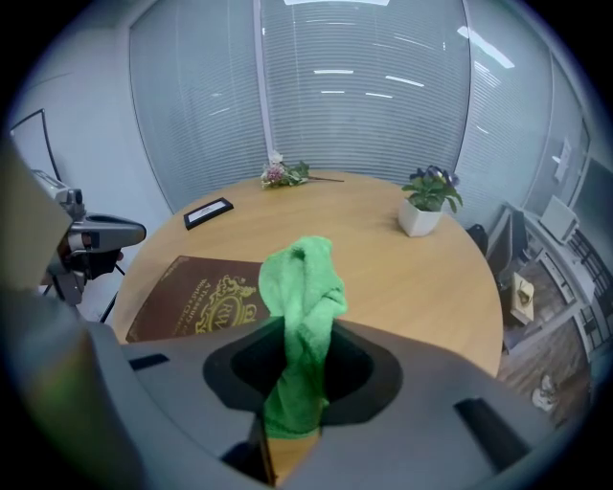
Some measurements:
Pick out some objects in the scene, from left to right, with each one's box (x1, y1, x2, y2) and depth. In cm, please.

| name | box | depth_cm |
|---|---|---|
| brown menu | [126, 256, 269, 343] | 14.2 |
| black framed sign | [184, 197, 234, 230] | 36.3 |
| potted plant | [398, 166, 463, 236] | 23.1 |

